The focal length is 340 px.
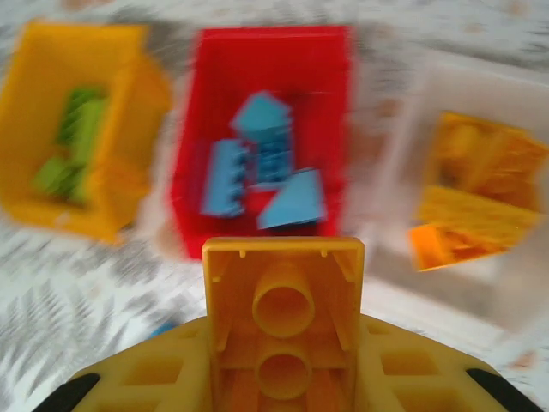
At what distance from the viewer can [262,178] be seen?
0.283m

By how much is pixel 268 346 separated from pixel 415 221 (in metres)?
0.238

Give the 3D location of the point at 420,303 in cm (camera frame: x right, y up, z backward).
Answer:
(9.6, -6.5, -22.3)

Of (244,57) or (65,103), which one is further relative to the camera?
(65,103)

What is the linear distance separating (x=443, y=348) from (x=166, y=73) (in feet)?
1.188

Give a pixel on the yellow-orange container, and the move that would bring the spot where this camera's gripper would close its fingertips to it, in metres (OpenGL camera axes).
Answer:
(129,197), offset (-0.131, 0.043, -0.200)

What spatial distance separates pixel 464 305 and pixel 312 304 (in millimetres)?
243

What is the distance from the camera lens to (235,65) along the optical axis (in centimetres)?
27.9

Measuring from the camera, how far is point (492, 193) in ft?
0.709

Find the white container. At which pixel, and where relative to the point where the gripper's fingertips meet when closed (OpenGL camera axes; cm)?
[480, 103], offset (14.7, 11.0, -14.8)

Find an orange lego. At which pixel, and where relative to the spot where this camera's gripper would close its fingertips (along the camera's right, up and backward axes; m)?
[283, 318], offset (0.000, 0.012, 0.023)

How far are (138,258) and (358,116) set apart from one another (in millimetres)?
243

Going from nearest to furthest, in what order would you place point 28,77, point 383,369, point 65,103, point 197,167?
point 383,369, point 197,167, point 28,77, point 65,103

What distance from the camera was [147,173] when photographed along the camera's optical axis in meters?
0.316

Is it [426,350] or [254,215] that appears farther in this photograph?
[254,215]

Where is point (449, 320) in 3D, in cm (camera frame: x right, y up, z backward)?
(11.5, -7.6, -22.1)

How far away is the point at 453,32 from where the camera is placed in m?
0.309

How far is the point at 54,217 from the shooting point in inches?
11.40

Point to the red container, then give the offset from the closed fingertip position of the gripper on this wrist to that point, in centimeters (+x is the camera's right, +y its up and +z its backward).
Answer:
(266, 129), offset (-0.9, 9.5, -16.5)

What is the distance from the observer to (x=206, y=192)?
0.903 feet

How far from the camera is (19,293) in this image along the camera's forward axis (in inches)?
12.78
